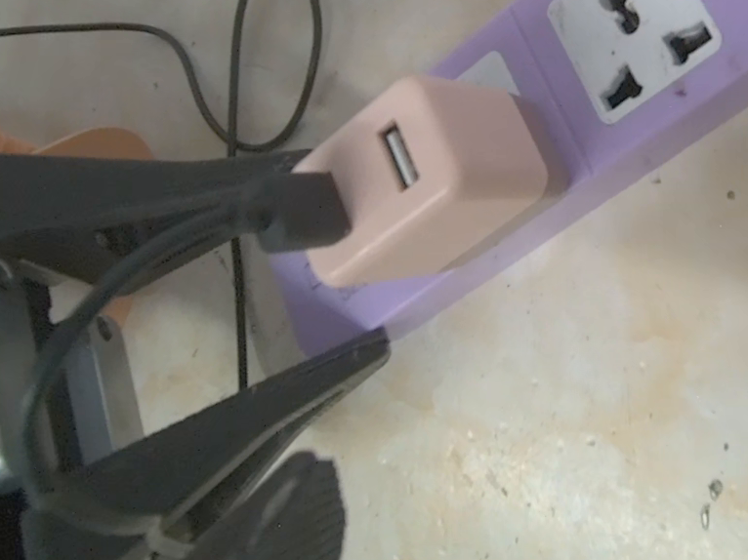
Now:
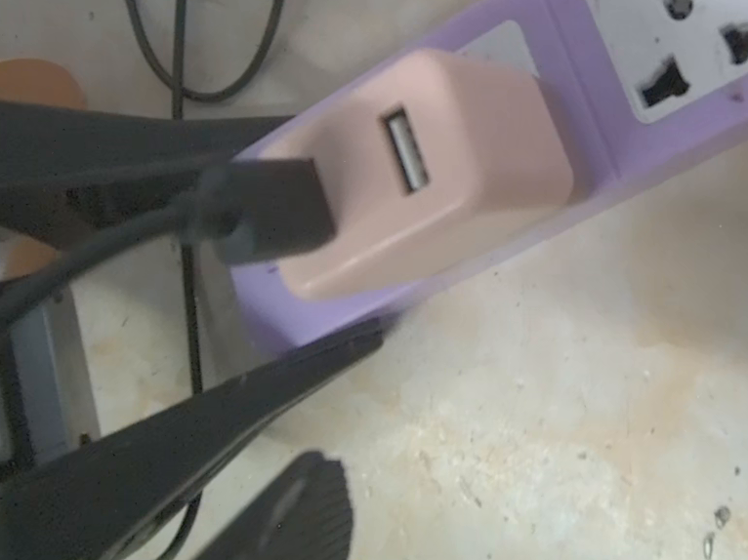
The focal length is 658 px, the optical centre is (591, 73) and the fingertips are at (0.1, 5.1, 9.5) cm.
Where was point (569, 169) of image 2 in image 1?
[544, 166]
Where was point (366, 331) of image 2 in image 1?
[391, 335]
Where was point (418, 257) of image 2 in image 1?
[421, 247]
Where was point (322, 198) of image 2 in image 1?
[339, 201]
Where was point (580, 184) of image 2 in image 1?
[555, 180]
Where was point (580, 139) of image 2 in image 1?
[556, 143]
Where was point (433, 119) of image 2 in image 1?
[417, 127]
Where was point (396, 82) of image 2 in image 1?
[389, 103]
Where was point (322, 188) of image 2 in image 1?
[338, 194]
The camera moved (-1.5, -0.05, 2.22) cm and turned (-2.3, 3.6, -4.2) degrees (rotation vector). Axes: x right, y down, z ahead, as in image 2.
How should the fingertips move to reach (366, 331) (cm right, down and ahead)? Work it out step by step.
In image 1: (391, 335)
Lens distortion: small, but non-square pixels can throw off triangulation
Depth ~ 16.8 cm
Right of the camera ~ -5.7 cm
Down from the camera ~ 6.1 cm
Offset = (right, down, depth) - fingertips = (-5.7, 6.1, 16.8) - (0.1, 5.1, 9.5) = (-5.8, 1.0, 7.3) cm
Is that point where the fingertips would close? no
